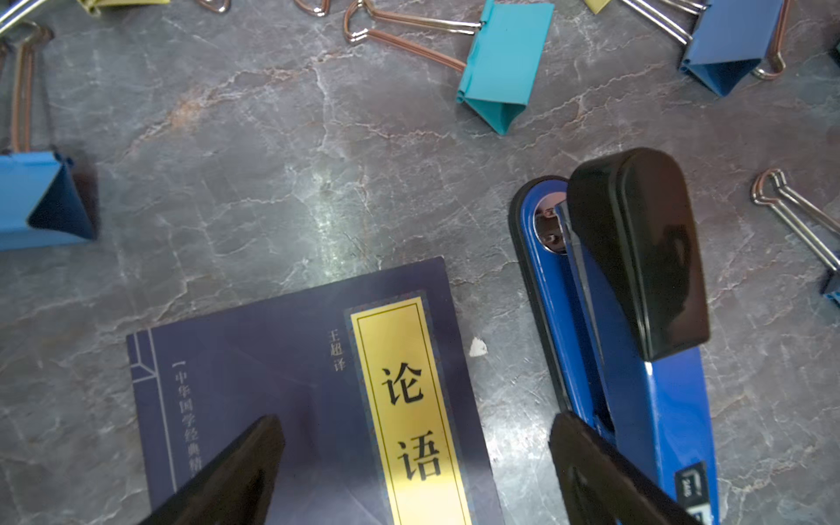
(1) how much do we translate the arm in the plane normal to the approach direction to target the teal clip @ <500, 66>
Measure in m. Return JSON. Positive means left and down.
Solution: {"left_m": -0.038, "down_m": -0.101}
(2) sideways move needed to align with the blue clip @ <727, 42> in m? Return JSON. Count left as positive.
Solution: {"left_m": -0.166}
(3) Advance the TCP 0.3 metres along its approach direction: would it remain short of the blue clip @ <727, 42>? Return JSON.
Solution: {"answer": false}
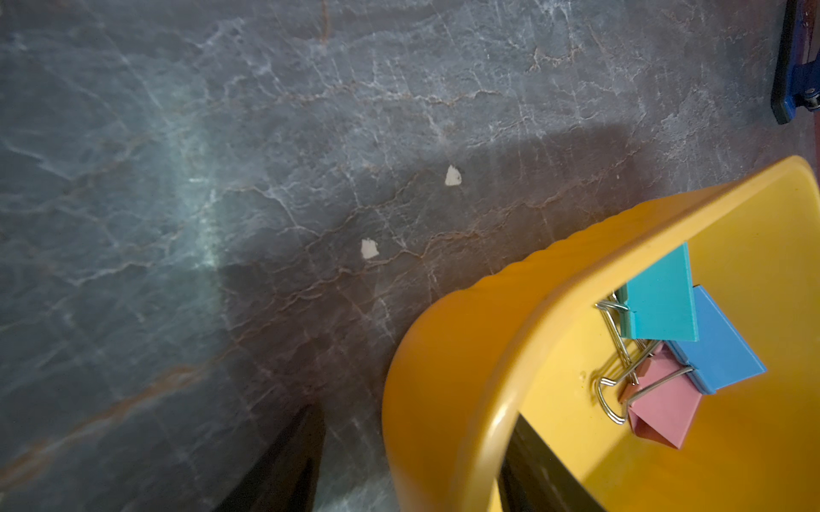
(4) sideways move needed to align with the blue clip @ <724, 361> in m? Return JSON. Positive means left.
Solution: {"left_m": -0.189}
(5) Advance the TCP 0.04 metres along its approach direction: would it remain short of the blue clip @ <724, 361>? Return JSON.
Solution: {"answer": true}
